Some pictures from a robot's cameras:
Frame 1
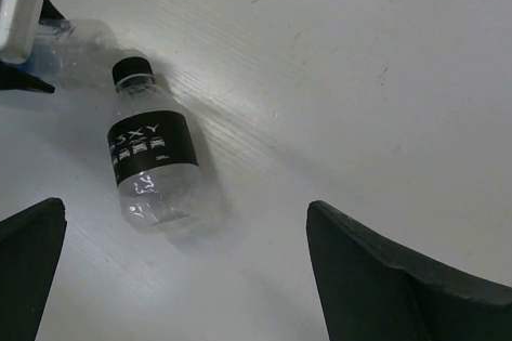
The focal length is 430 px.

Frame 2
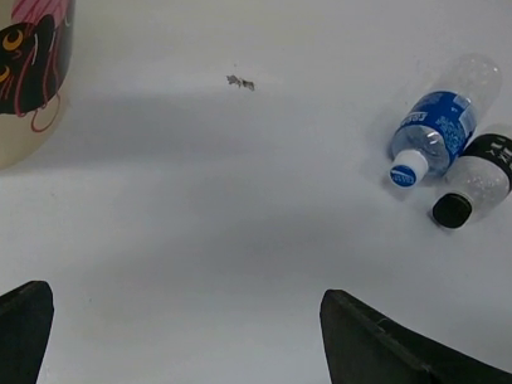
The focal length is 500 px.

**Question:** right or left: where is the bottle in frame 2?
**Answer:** right

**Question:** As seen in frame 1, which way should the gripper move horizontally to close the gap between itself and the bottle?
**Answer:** left

